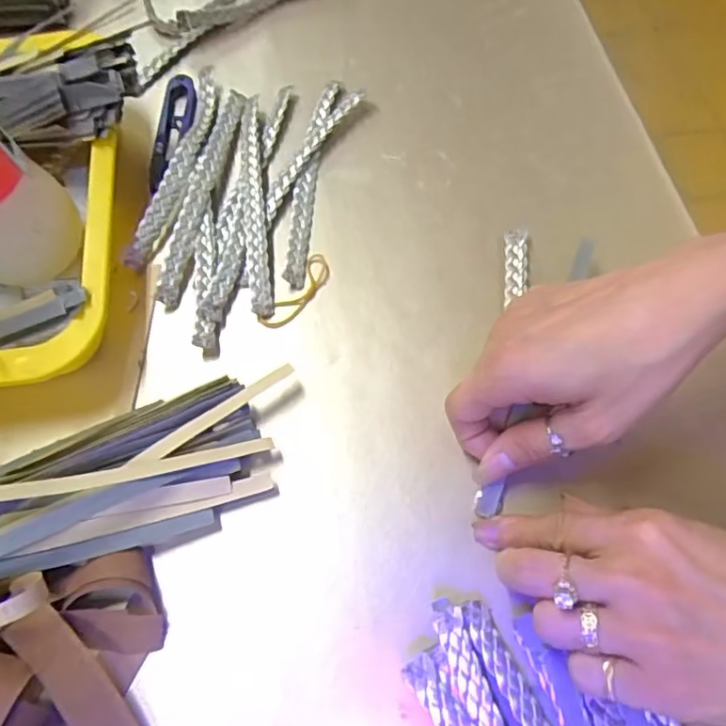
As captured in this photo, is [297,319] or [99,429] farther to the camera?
[297,319]

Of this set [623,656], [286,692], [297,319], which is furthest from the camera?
[297,319]

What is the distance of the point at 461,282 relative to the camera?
0.353 metres

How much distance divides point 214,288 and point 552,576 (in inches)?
8.98

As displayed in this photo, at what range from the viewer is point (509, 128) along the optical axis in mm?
408

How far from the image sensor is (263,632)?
27.2cm

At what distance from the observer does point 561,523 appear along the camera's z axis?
262mm

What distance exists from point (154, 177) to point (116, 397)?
0.503 feet

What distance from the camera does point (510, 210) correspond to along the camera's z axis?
376 mm

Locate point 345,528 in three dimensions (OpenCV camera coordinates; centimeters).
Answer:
(-0.8, 7.9, 28.8)

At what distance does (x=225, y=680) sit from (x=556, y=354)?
0.658 ft

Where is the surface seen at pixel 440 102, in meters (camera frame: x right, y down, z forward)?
(0.055, -0.186, 0.426)

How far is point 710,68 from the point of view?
5.183ft

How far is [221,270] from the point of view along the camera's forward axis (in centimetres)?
34.5

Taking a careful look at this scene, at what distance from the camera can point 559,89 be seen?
417 mm

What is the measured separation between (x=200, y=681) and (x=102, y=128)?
298 mm

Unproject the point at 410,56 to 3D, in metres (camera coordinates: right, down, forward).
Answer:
(0.035, -0.227, 0.443)

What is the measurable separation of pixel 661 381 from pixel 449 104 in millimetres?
274

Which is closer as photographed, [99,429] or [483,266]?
[99,429]

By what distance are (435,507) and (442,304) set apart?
118 millimetres

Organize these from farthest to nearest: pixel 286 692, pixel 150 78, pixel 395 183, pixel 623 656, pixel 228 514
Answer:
pixel 150 78, pixel 395 183, pixel 228 514, pixel 286 692, pixel 623 656

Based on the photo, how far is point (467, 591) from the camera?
27.1cm

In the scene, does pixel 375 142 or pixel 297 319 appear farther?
pixel 375 142
